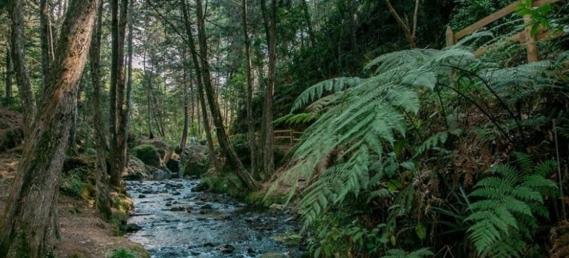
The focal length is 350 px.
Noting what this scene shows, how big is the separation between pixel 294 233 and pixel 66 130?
4339 mm

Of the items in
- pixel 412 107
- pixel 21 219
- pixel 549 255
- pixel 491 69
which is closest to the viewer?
pixel 412 107

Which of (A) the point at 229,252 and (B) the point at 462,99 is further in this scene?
(A) the point at 229,252

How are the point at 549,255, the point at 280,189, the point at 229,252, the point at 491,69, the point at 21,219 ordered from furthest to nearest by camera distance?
the point at 280,189 → the point at 229,252 → the point at 21,219 → the point at 491,69 → the point at 549,255

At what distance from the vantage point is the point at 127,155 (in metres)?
20.5

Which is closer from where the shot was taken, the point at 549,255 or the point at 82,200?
the point at 549,255

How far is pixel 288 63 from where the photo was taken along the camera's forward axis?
23.1m

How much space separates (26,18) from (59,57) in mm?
24586

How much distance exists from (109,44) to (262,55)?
55.2 ft

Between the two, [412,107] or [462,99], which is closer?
[412,107]

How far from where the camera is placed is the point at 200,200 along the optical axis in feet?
43.6

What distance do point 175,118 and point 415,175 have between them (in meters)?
46.9

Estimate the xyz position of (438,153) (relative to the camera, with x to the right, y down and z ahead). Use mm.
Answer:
(998, 159, 2256)

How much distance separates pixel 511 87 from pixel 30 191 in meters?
4.58

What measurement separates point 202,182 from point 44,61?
8216mm

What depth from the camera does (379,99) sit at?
156cm

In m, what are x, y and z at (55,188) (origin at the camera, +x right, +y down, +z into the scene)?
(-2.68, 0.70, 4.17)

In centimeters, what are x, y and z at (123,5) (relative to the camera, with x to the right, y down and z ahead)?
(-517, -399, 1135)

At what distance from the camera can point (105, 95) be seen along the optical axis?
25.4 meters

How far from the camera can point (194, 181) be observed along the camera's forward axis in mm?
21145

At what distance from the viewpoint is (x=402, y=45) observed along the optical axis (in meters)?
16.5

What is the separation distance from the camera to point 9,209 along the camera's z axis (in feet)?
12.5

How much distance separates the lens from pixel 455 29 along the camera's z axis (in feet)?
36.6
